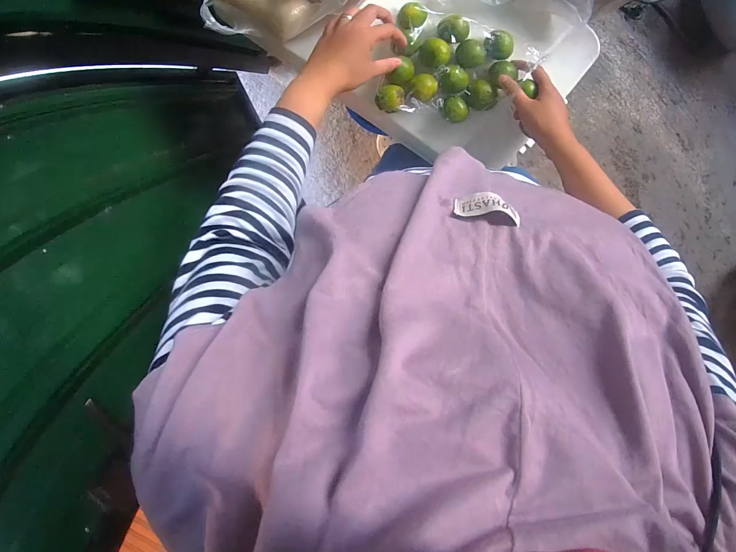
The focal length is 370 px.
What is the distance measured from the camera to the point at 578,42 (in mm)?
395

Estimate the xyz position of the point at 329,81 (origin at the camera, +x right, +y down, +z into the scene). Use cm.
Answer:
(-4.9, -21.7, 36.8)

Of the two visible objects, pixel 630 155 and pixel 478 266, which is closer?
pixel 478 266

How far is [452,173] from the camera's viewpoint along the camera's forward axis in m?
0.24

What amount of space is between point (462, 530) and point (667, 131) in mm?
1707

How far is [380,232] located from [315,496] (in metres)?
0.15

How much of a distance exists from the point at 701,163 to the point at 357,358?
6.011ft

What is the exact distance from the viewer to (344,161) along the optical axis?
51.90 inches

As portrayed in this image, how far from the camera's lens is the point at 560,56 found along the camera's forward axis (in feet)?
1.38

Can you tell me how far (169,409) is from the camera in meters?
0.17

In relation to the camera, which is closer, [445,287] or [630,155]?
[445,287]

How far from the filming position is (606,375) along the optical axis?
5.81 inches

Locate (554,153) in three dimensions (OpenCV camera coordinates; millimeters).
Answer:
(221, -149, 381)

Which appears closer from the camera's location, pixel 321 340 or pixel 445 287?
pixel 321 340

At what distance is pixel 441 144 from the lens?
0.51 m

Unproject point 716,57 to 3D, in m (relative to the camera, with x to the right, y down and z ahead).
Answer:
(1.529, -1.004, 0.822)

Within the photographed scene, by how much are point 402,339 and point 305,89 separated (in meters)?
0.32

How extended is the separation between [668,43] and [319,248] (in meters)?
1.73

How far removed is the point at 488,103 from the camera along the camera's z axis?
43.7cm

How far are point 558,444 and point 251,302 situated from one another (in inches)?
7.80

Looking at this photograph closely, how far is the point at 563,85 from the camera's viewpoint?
0.45m
